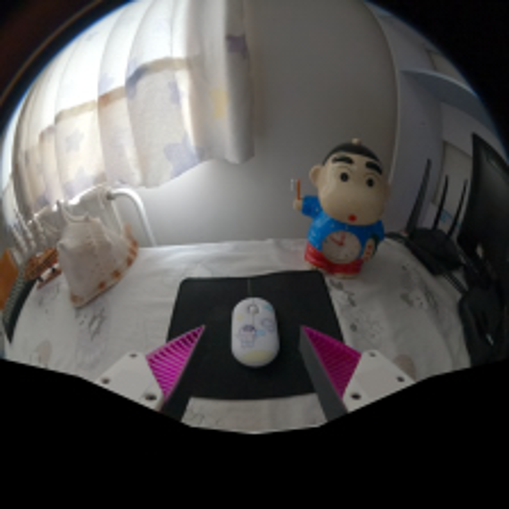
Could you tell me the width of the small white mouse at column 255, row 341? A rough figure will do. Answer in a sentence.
My estimate is 2 inches.
